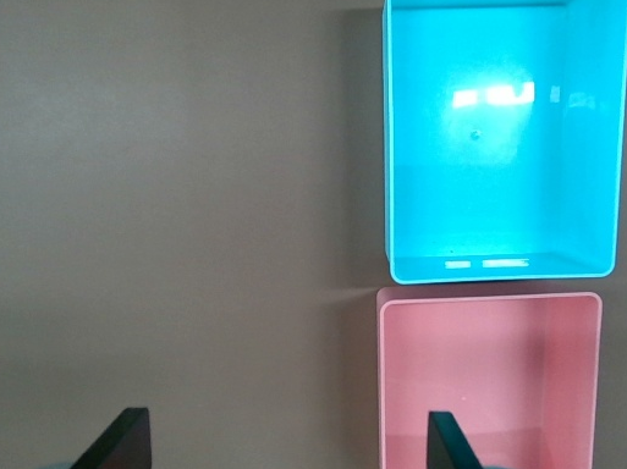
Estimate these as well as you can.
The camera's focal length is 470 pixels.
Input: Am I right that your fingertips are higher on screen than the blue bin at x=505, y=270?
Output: No
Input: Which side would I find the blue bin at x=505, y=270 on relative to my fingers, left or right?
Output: Right
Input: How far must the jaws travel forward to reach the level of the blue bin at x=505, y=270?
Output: 36.1 cm
